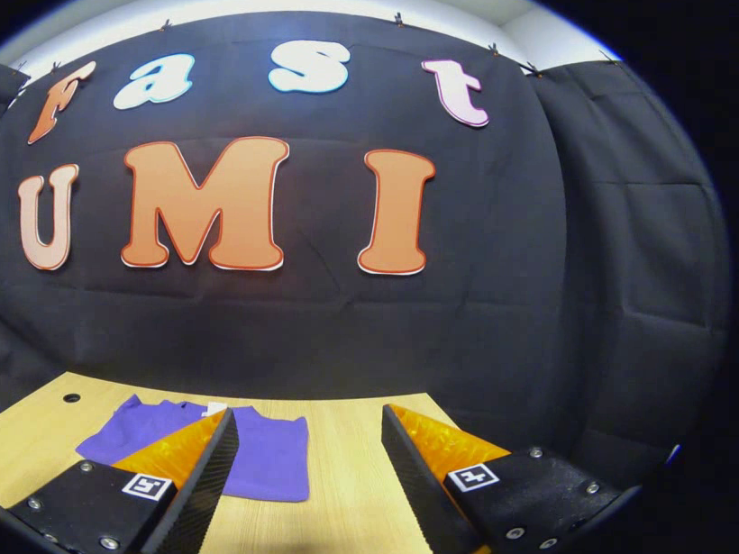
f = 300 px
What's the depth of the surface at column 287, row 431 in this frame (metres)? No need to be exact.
0.51 m.
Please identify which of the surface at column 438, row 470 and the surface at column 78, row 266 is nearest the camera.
That's the surface at column 438, row 470.
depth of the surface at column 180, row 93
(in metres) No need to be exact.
It's about 0.42 m away.
